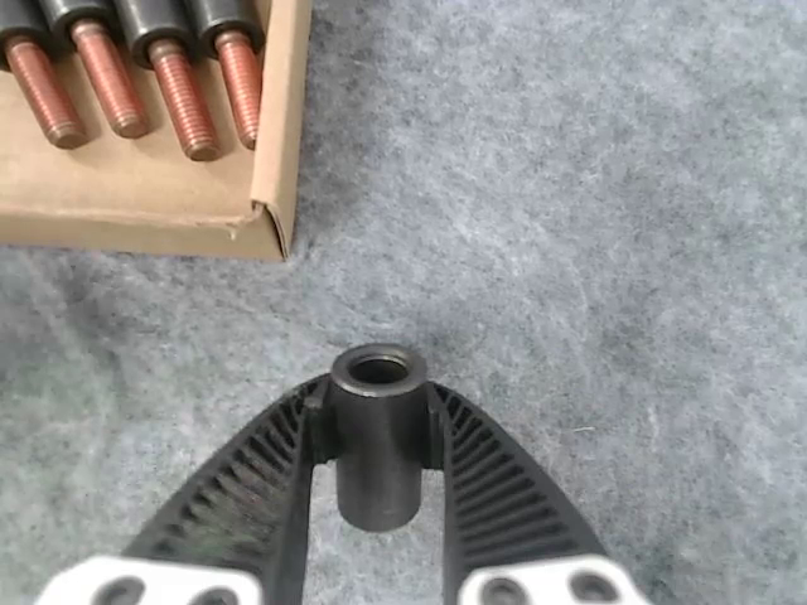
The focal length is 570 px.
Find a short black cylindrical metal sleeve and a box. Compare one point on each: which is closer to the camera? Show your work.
Short black cylindrical metal sleeve: at (376, 393), depth ≈ 11.1 cm
Box: at (114, 194), depth ≈ 16.2 cm
Depths: 11.1 < 16.2
Closer to the camera: short black cylindrical metal sleeve
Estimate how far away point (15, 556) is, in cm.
13.6
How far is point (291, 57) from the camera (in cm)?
13.3
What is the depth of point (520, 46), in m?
0.188
